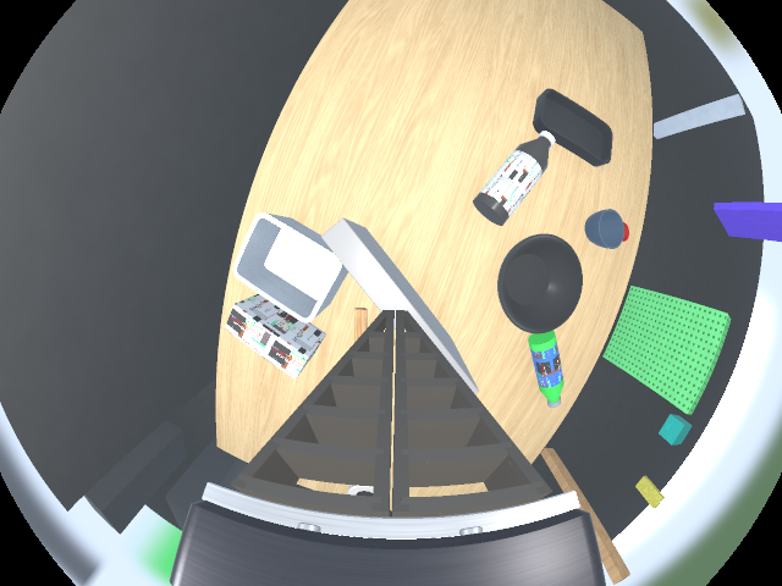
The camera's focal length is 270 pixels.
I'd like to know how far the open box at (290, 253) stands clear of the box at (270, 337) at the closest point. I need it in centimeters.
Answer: 3.4
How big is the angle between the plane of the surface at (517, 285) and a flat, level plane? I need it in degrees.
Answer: 0
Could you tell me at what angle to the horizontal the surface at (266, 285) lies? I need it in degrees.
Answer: 89
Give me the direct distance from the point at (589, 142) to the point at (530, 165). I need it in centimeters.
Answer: 21.4
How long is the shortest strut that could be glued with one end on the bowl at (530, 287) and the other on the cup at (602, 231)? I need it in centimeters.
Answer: 7.3
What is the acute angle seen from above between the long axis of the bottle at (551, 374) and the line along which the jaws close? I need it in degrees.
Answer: 65
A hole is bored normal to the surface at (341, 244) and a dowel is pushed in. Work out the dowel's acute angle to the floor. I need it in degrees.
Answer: 90
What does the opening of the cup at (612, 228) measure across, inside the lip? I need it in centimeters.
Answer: 6.9
